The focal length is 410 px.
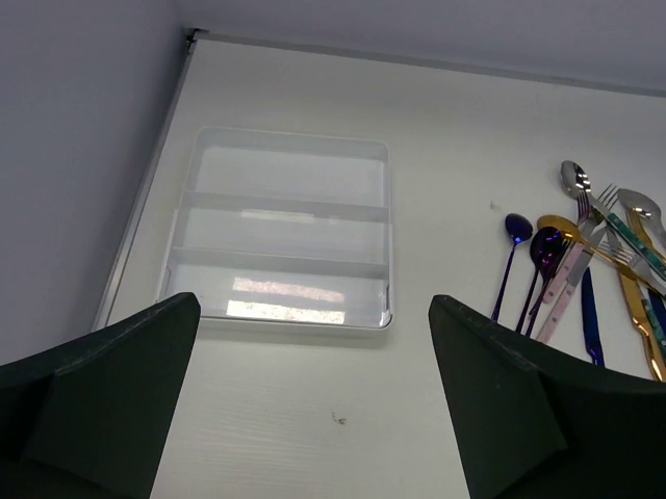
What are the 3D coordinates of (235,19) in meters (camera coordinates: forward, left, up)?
(0.656, 0.152, 0.387)

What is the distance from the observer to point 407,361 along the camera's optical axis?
47.8 cm

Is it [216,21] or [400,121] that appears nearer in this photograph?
[400,121]

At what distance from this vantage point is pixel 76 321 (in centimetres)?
47.1

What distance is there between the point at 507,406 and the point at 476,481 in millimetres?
32

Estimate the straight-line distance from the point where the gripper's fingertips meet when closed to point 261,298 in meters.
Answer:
0.36

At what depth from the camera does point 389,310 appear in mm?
483

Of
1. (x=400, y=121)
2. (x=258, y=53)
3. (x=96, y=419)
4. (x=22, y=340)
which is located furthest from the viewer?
(x=258, y=53)

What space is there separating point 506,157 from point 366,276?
292mm

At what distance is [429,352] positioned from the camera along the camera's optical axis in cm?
48.4

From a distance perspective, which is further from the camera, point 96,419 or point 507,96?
point 507,96

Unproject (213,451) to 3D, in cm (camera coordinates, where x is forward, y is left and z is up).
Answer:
(43.1, 12.3, -20.9)

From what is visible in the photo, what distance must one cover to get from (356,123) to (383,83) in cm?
9.4

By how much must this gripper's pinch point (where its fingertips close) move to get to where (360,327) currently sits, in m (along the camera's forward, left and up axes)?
(0.313, -0.041, -0.065)

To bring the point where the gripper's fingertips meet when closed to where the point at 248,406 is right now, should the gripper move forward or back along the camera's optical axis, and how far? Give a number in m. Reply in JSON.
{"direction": "forward", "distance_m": 0.300}

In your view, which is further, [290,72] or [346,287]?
[290,72]

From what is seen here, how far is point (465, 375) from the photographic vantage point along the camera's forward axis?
0.11 m

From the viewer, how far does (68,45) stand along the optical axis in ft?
1.33

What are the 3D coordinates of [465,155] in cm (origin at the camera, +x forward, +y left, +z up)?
(60.0, -20.2, 14.9)

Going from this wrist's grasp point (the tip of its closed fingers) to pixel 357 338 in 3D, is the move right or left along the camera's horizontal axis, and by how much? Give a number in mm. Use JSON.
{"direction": "right", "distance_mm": 40}

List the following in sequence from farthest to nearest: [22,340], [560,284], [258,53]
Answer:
1. [258,53]
2. [560,284]
3. [22,340]

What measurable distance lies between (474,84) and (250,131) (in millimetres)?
371

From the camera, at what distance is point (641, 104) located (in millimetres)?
660

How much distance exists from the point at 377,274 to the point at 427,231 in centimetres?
9.9

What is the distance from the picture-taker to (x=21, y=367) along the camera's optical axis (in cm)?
8.0

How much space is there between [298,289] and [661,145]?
2.006 ft

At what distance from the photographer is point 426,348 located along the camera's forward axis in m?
0.48
